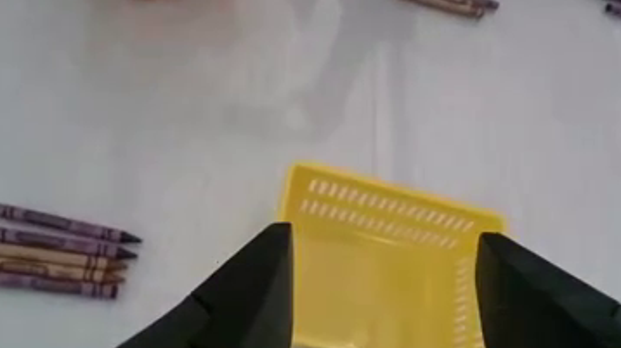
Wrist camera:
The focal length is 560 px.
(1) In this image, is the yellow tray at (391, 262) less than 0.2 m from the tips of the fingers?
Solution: no
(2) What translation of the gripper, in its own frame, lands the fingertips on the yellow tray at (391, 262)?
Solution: 0.027 m right, 0.156 m down, 0.260 m forward
